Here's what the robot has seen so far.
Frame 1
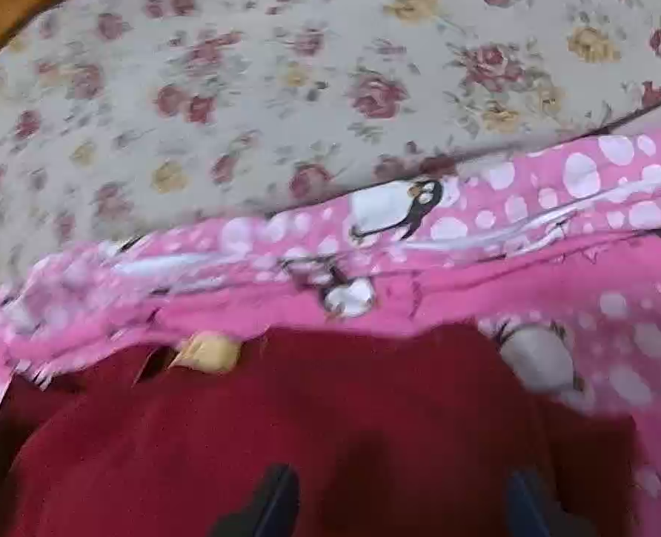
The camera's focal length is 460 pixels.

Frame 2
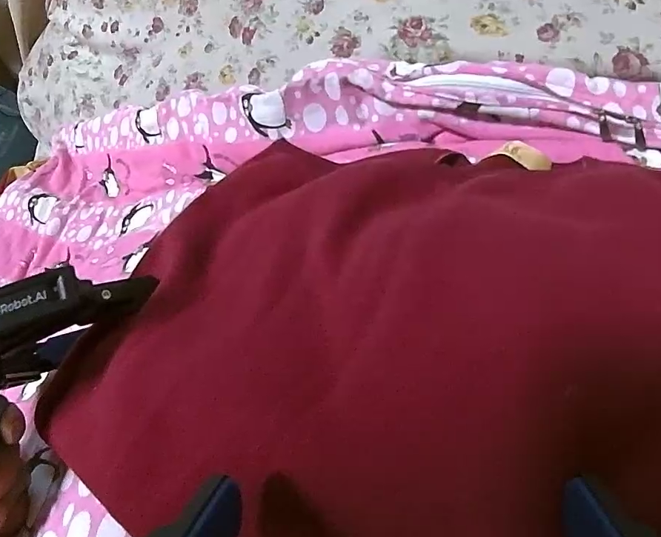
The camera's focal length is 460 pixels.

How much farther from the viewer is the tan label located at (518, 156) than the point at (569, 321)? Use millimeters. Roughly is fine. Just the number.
112
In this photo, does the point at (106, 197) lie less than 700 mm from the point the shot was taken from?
yes
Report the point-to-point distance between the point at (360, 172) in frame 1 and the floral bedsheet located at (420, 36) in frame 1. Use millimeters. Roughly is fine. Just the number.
85
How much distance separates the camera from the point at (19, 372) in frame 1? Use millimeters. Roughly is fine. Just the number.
385
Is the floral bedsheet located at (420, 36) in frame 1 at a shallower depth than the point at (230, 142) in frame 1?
yes
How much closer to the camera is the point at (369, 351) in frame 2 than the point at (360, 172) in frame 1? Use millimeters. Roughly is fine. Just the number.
81
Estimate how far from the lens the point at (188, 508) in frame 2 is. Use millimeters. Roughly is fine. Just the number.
90
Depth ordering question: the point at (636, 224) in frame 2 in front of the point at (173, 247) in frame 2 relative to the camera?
yes
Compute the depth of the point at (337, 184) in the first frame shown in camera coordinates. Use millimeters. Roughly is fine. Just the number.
241
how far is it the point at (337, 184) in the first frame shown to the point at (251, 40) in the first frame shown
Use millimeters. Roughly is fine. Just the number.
119
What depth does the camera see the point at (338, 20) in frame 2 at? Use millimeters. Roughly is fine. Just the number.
354
